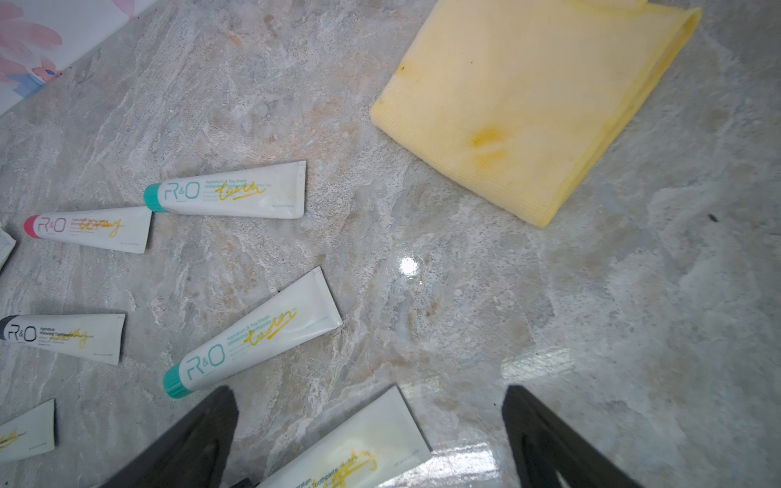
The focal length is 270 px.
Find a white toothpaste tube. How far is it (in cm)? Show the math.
Location: (297, 316)
Endpoints: (171, 368), (331, 295)
Size in pixels = sqrt((331 - 171)^2 + (368 - 295)^2) = 176 px
Actual size: about 15.0 cm
Depth = focal length * actual size / size in pixels = 270 * 15.0 / 176 = 23.0 cm
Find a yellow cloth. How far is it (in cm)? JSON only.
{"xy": [522, 82], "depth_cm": 19.2}
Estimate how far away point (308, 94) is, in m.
0.267
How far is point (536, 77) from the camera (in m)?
0.190
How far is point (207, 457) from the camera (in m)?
0.078
